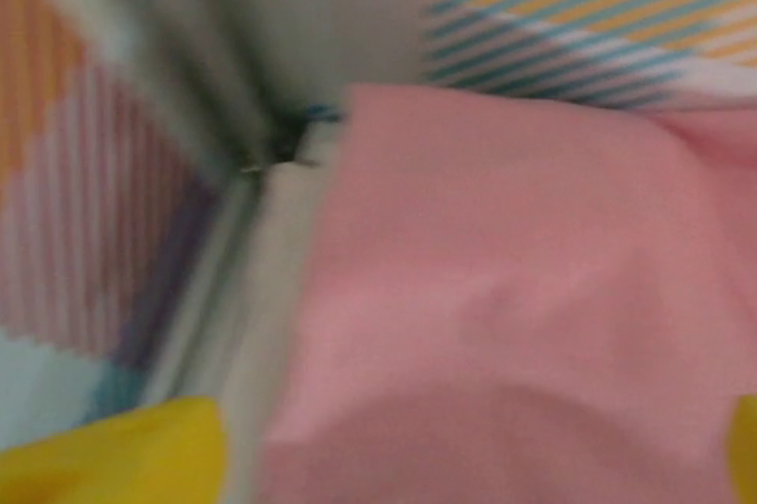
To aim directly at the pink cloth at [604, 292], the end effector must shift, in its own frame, down.
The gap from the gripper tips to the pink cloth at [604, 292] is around 11.3 centimetres.
